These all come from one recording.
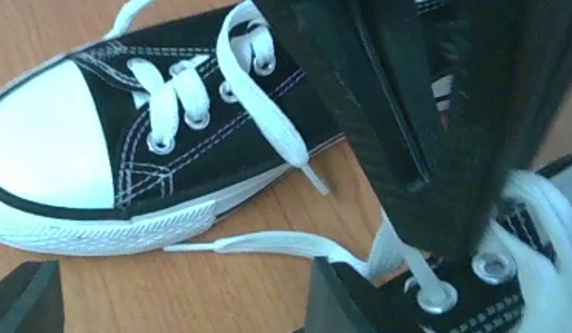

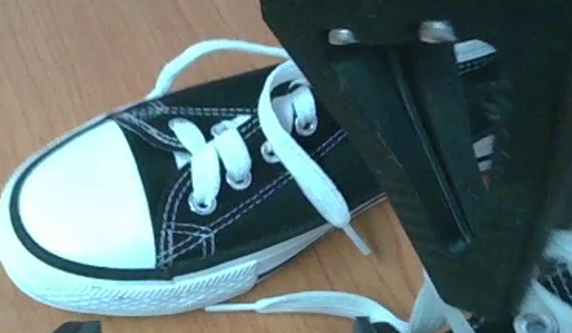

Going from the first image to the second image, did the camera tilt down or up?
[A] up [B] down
A
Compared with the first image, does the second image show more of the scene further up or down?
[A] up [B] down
A
